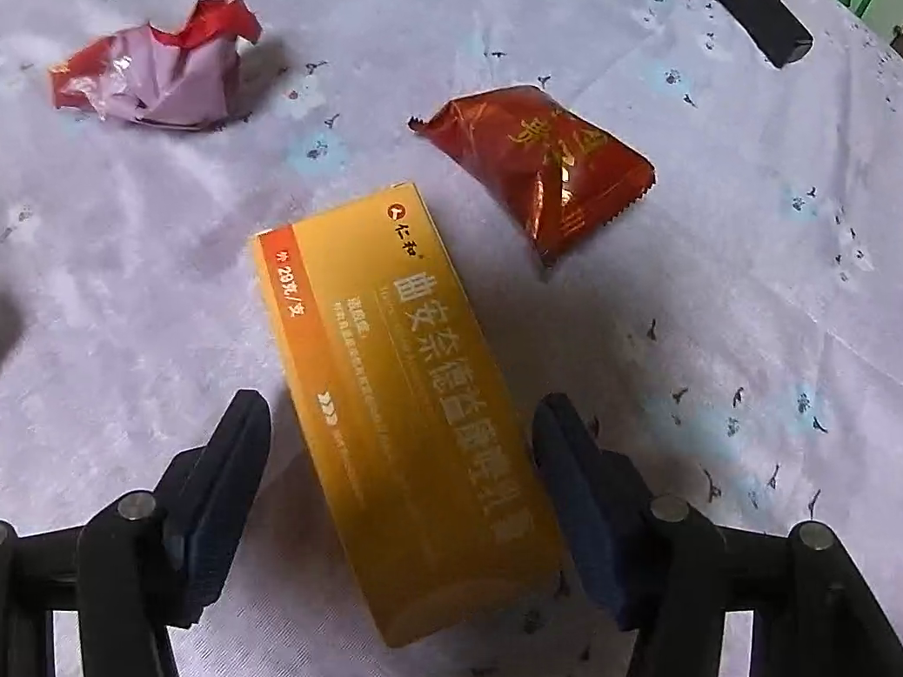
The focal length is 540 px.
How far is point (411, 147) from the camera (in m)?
0.182
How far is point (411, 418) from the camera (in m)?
0.116
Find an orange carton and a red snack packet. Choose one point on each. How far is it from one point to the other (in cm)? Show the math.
Orange carton: at (399, 408), depth ≈ 11.7 cm
Red snack packet: at (543, 165), depth ≈ 14.2 cm
Difference across the image ≈ 7.1 cm
Depth difference = 14.2 - 11.7 = 2.5 cm
Straight-line distance = sqrt(difference across the image^2 + depth difference^2) = sqrt(7.1^2 + 2.5^2) = 7.5 cm
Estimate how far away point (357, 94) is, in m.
0.193
